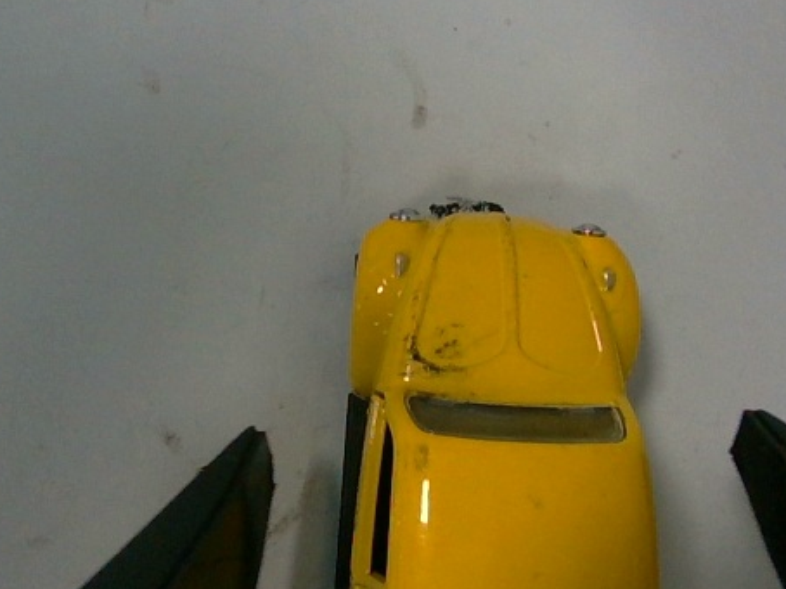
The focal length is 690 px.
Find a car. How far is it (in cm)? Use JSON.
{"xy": [496, 463], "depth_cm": 9.3}
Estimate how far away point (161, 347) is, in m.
0.129
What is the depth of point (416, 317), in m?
0.104
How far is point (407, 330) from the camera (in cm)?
10.4
